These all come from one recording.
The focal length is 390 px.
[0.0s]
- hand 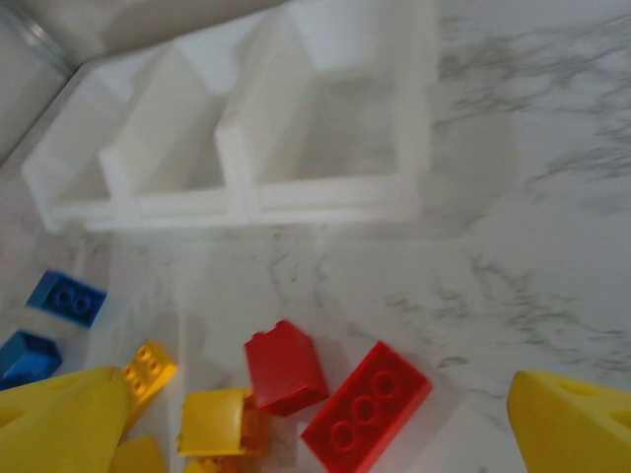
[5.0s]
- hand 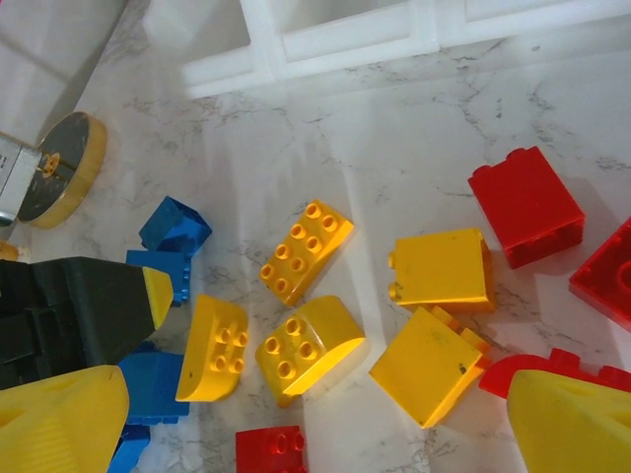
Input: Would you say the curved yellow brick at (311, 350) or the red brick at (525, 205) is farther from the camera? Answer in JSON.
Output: {"value": "curved yellow brick"}
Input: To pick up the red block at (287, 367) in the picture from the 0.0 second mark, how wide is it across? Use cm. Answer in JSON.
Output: {"value_cm": 4}
